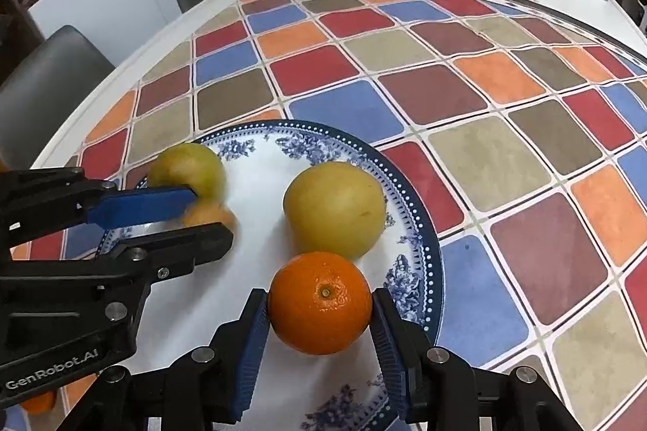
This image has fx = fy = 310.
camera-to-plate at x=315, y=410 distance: 119 mm
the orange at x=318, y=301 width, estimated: 37 mm
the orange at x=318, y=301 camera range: 102 mm
